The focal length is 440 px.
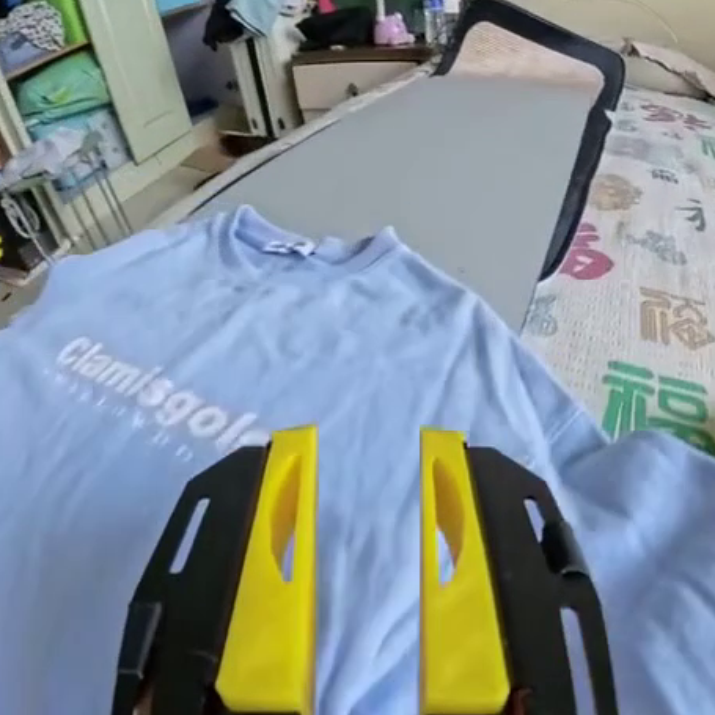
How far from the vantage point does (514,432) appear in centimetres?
25.7

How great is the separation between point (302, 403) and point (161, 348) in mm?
142

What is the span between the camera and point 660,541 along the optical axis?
0.177 m

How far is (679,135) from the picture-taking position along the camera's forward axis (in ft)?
2.382

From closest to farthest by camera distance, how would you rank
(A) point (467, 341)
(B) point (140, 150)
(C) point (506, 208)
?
1. (A) point (467, 341)
2. (C) point (506, 208)
3. (B) point (140, 150)

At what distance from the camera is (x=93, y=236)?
5.965 feet

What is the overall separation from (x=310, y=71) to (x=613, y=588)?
1830mm

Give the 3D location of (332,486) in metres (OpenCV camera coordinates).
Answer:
(-0.014, 0.072, 0.241)

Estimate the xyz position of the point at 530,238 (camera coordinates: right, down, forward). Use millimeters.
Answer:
(169, -123, 419)

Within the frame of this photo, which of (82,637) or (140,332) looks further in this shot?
(140,332)

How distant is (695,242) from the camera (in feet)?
1.367

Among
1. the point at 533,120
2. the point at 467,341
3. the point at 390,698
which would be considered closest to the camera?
the point at 390,698

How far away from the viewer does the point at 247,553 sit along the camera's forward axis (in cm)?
7.6

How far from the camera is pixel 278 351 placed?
32.6 centimetres

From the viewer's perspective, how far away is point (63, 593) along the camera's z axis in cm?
20.3

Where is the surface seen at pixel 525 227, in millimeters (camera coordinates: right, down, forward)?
(171, -139, 435)

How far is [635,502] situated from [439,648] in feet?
0.632

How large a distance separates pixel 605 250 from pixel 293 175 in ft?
1.379

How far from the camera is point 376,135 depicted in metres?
0.704

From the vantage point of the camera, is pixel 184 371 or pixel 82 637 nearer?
pixel 82 637

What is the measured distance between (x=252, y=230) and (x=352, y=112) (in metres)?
0.554

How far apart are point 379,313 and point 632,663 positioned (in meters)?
0.281

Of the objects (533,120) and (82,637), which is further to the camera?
(533,120)
